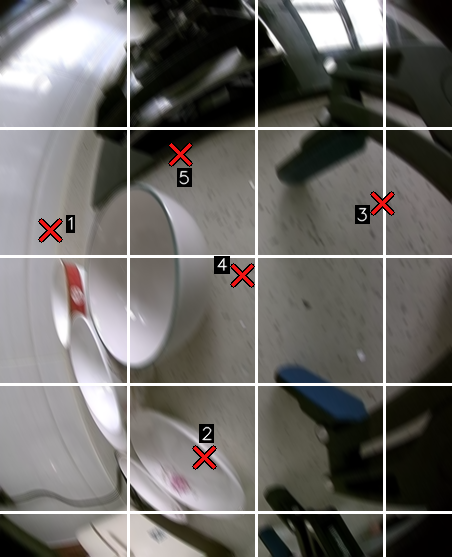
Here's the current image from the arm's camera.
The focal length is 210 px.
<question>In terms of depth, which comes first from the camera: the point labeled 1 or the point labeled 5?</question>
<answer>The point labeled 5 is nearer.</answer>
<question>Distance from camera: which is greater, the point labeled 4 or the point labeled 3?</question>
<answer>The more distant is the point labeled 4.</answer>
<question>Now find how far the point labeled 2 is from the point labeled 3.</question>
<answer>They're about 26.6 centimeters apart.</answer>
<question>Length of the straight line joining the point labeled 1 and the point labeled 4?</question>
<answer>Around 35.9 centimeters.</answer>
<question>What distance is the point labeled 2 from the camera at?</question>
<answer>16.6 centimeters from the camera.</answer>
